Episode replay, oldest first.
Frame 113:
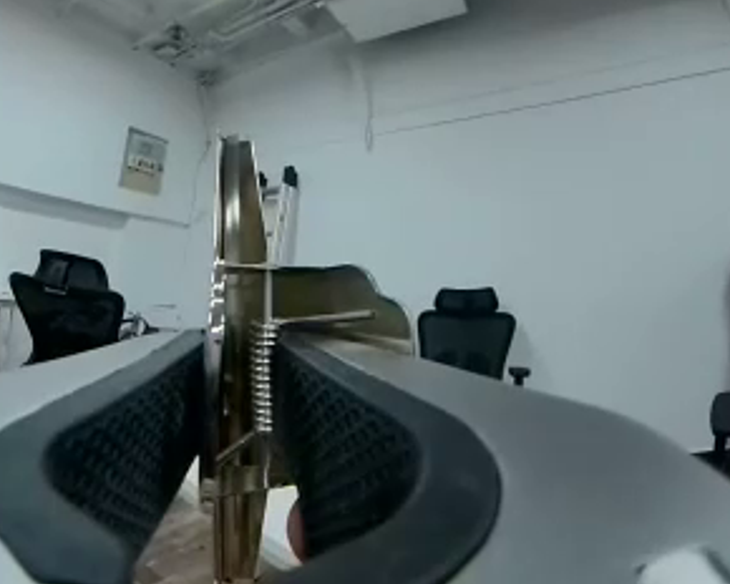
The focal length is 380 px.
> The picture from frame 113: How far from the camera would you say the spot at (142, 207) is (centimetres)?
1077cm.
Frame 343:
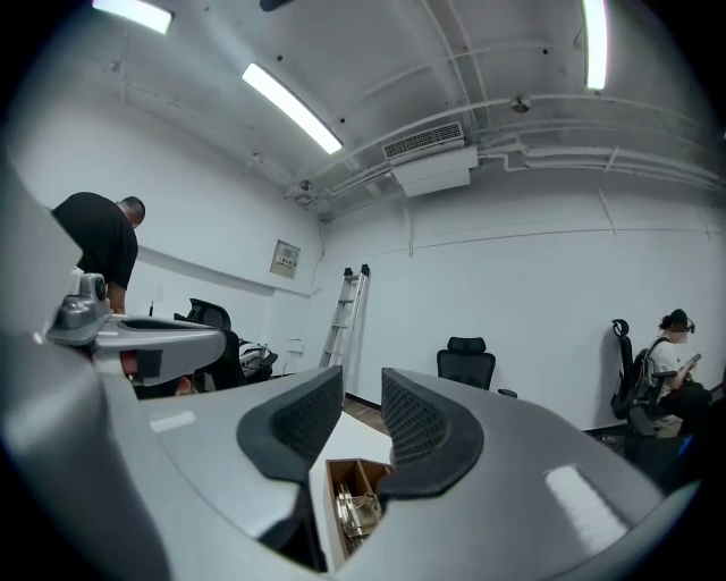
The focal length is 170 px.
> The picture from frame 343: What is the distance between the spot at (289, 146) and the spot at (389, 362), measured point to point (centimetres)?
1179cm.
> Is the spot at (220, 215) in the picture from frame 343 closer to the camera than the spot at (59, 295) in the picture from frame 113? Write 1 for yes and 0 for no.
0
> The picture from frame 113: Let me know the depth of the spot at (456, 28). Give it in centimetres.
918cm.
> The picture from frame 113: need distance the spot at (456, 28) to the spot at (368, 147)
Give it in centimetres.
418cm.
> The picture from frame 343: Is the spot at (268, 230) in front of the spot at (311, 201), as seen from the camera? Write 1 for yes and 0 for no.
1
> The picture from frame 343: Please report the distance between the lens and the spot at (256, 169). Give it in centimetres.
792cm.
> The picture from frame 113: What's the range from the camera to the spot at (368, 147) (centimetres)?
1028cm.
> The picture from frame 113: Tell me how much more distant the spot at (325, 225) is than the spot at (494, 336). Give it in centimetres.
262cm.
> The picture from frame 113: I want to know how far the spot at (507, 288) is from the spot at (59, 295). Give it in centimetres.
870cm.
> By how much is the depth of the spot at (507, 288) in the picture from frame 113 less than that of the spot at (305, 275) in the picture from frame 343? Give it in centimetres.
233cm.
